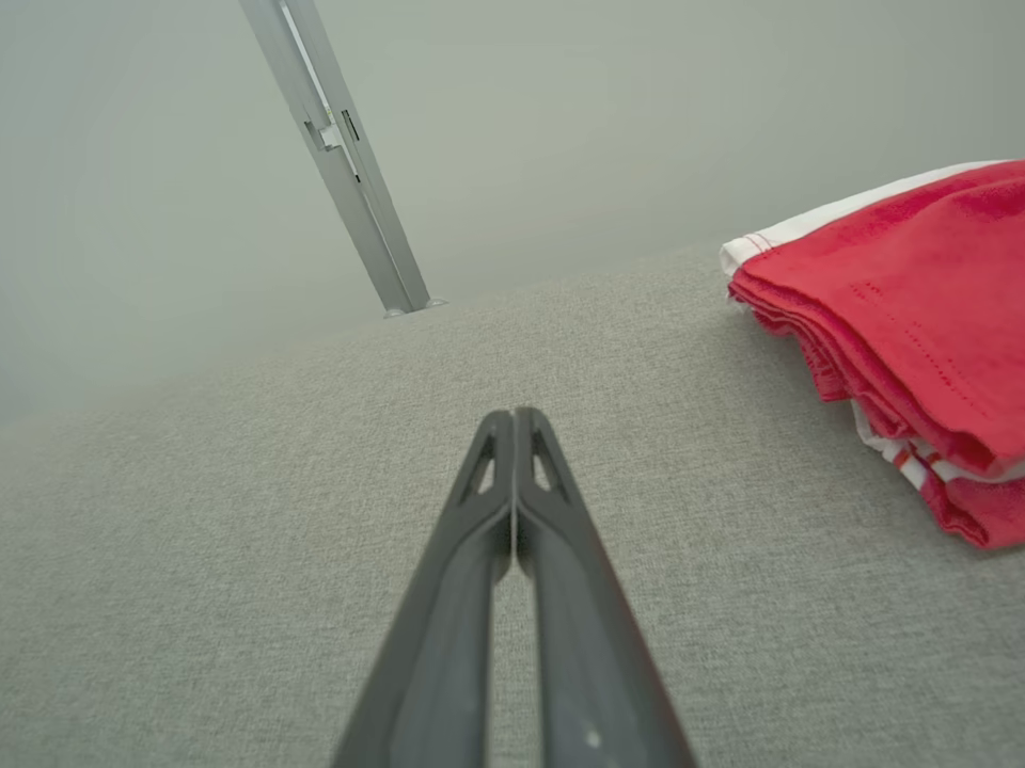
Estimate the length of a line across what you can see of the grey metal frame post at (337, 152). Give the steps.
Real span ≈ 7.1 cm
Edge pixels: (316, 162), (366, 140)
Apparent span = √((366 - 316)² + (162 - 140)²) = 55 px
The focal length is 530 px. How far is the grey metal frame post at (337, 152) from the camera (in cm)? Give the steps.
Distance = focal length × real span / apparent span = 530 × 7.1 / 55 = 68.4 cm
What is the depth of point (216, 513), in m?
0.29
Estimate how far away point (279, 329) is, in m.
0.81
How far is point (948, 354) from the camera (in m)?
0.16
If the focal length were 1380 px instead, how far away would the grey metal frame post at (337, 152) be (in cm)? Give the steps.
Distance = focal length × real span / apparent span = 1380 × 7.1 / 55 = 178.1 cm
